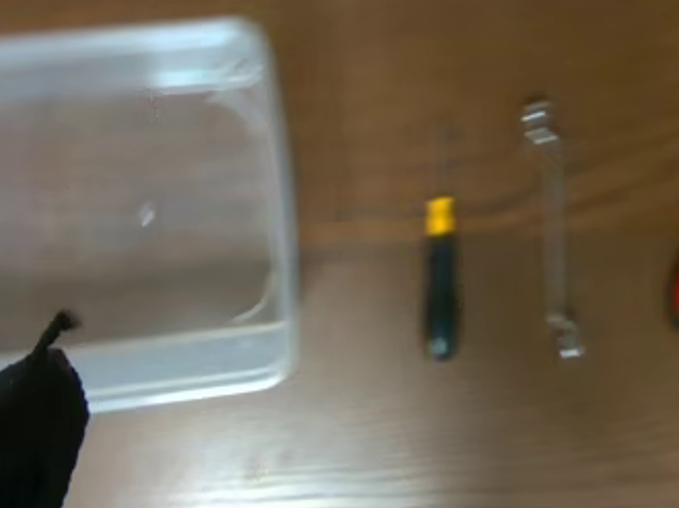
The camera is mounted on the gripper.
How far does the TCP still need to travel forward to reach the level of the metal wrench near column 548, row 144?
332mm
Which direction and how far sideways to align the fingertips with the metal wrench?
Right 99mm
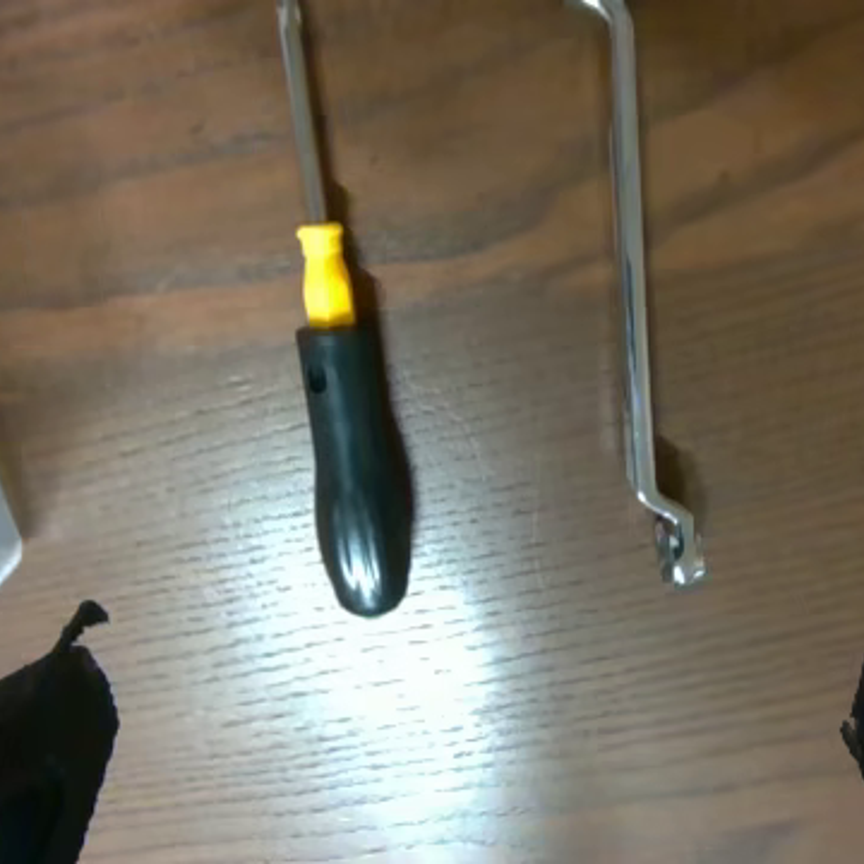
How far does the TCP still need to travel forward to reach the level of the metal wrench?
94mm
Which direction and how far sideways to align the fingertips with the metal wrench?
Right 52mm
